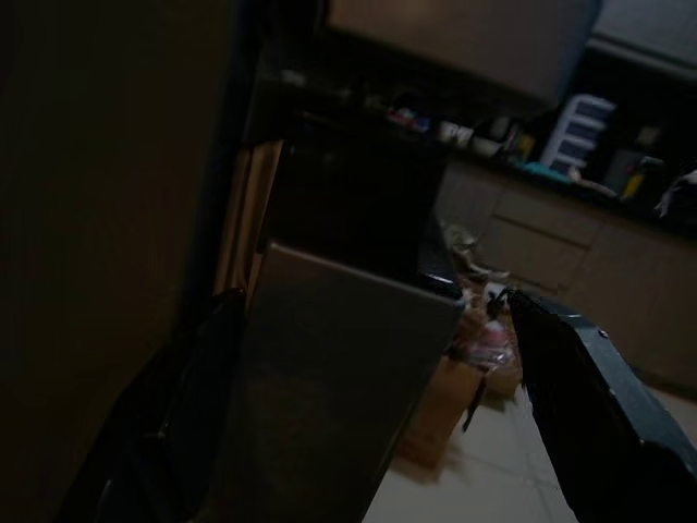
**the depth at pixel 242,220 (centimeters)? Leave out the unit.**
10.1

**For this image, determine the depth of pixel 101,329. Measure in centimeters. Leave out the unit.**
9.7

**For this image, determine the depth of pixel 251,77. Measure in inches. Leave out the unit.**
3.8

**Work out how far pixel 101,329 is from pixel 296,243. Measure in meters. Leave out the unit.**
0.047

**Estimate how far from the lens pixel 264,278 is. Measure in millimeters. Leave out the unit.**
94

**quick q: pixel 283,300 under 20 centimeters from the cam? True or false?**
true

